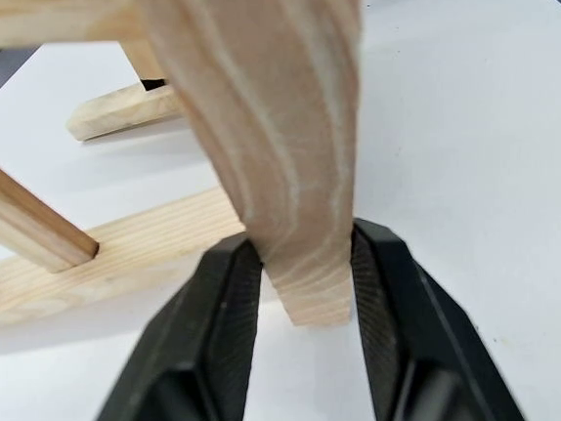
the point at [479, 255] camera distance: 13 cm
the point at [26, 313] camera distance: 16 cm
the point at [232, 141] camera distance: 6 cm
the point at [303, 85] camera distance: 6 cm
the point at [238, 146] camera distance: 6 cm
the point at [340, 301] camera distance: 11 cm
